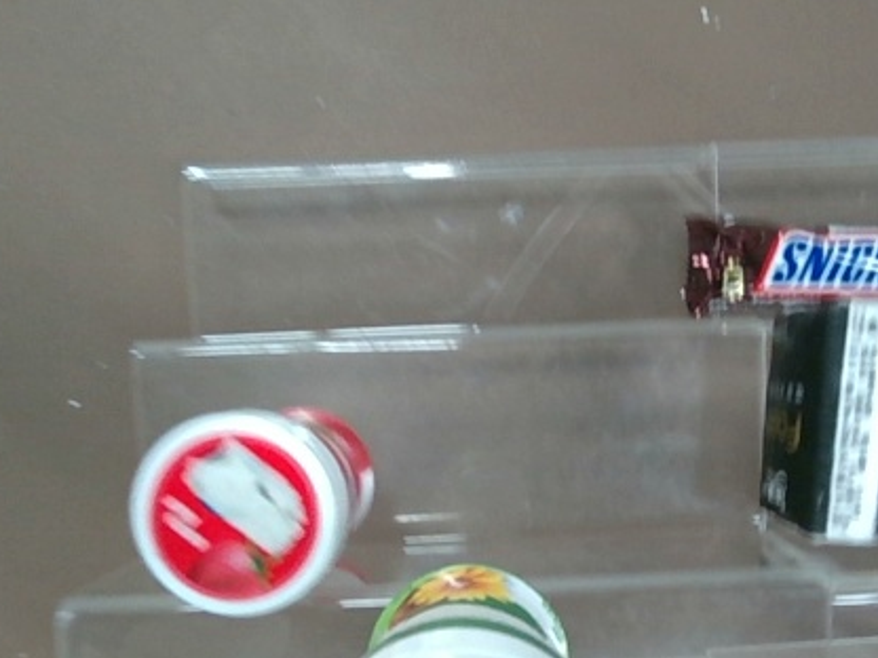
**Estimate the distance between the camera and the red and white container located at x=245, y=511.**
Approximately 0.214m.

